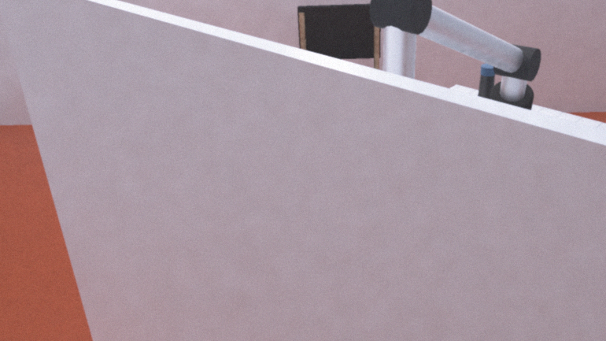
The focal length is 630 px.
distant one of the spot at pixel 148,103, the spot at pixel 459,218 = the spot at pixel 148,103
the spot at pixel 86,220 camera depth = 1.050 metres
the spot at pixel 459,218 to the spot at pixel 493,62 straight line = 0.521 metres
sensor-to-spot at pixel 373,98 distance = 0.491 metres
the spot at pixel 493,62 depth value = 0.930 metres
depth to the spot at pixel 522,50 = 0.976 metres
